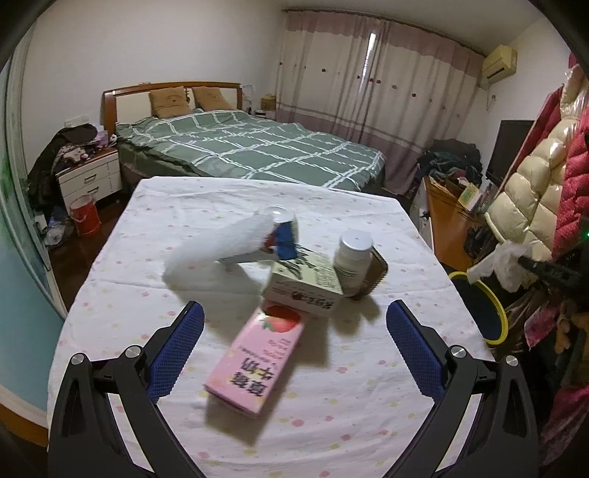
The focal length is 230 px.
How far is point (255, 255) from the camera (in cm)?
25.4
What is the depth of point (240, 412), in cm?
15.4
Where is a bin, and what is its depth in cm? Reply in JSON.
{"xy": [479, 305], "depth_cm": 46.5}
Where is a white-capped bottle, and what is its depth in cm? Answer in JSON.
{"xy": [353, 254], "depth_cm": 25.1}
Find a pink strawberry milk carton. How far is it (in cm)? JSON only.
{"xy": [256, 362], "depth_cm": 16.9}
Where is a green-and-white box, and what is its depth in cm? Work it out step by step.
Pixel: (306, 285)
Edges: (271, 269), (342, 291)
Apparent size = sqrt((342 - 271)**2 + (291 - 269)**2) = 74 px
True size ~ 7.3 cm
Depth = focal length * true size / apparent size = 230 * 7.3 / 74 = 22.7 cm
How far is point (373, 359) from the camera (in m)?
0.23
